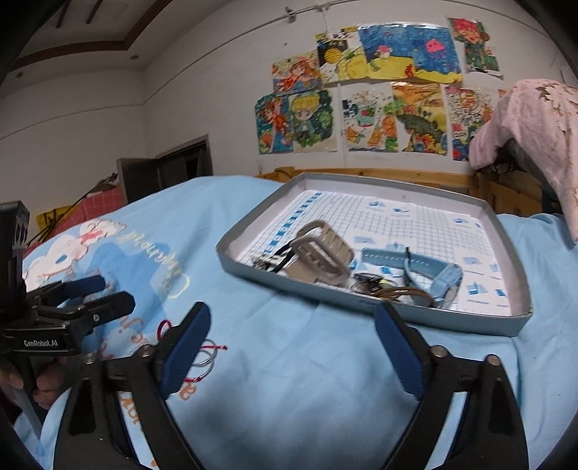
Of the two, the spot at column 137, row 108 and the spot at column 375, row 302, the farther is the spot at column 137, row 108.
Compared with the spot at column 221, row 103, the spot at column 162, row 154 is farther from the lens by 0.550 meters.
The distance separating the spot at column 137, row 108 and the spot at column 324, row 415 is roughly 2.903 meters.
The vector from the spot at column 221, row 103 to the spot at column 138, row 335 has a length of 1.574 meters.
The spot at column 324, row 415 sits 0.101 meters from the camera.
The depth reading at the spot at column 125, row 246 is 0.264 meters.
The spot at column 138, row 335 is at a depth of 0.167 meters.
